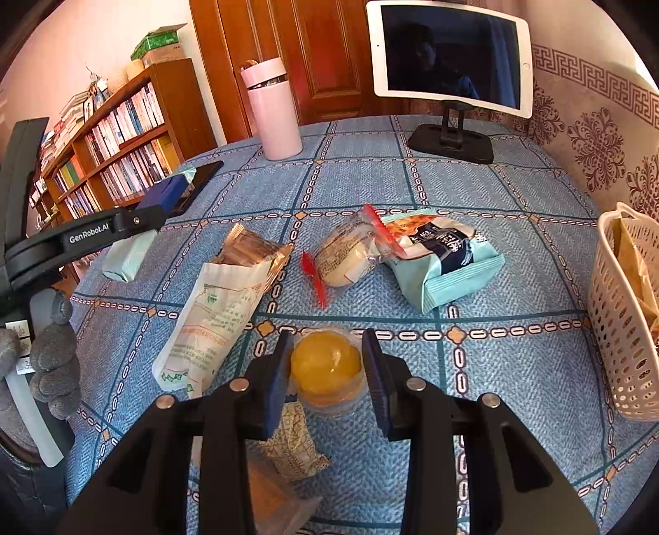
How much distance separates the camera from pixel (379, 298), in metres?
Estimated at 0.173 metres.
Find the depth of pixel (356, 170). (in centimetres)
It's roughly 30.3 centimetres from the lens.
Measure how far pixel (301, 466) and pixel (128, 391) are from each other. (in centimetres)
I get 15.6 centimetres.
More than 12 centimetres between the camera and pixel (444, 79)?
Yes.
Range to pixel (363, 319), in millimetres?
162 millimetres, roughly.
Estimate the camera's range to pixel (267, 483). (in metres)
0.089 metres or so.
